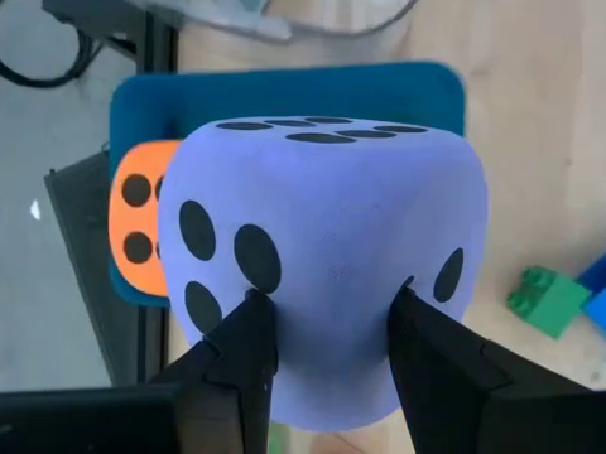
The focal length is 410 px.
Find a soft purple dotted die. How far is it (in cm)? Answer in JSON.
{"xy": [326, 216], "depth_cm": 8.4}
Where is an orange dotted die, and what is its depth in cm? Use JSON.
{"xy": [135, 221], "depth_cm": 20.7}
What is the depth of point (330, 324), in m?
0.09
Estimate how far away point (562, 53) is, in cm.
23.4
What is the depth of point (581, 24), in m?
0.23
